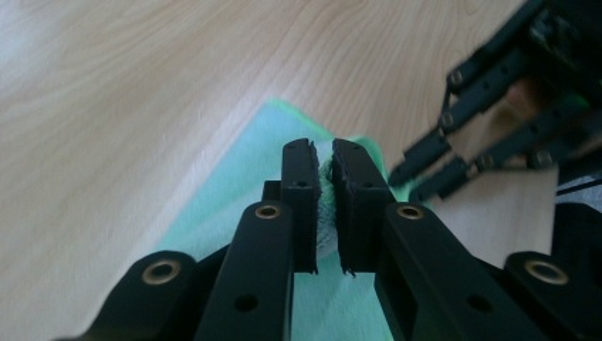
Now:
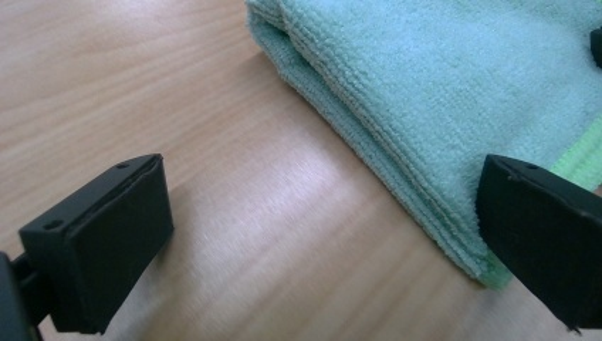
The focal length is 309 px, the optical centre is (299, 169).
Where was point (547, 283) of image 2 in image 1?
on the gripper
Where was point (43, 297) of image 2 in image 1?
on the gripper
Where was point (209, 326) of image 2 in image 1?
out of view
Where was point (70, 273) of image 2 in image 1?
on the gripper
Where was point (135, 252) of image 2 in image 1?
on the gripper
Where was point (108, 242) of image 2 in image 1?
on the gripper
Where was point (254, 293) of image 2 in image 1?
out of view
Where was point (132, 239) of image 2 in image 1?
on the gripper
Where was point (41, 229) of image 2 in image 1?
on the gripper
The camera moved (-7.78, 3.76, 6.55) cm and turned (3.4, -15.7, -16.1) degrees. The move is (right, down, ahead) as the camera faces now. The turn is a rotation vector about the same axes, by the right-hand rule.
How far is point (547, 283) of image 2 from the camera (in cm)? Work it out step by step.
Match in image 1: it moves with the camera, so can't triangulate
Depth ≈ 6.4 cm
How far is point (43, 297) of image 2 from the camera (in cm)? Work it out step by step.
Match in image 1: it moves with the camera, so can't triangulate
Depth ≈ 5.5 cm
